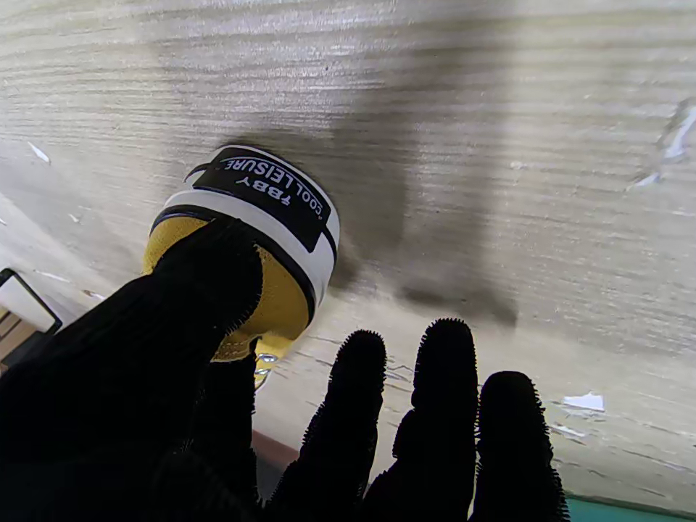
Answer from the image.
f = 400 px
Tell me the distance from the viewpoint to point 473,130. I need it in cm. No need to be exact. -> Depth: 10 cm.
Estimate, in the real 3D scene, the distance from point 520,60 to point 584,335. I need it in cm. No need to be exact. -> approx 10 cm
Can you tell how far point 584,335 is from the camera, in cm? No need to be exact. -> Maybe 14 cm.
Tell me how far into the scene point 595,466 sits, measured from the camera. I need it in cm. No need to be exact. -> The depth is 22 cm.
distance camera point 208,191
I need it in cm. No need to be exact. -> Around 11 cm.
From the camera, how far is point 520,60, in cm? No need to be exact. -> It's about 8 cm away.
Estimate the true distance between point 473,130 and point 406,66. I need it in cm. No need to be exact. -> Straight line: 2 cm.
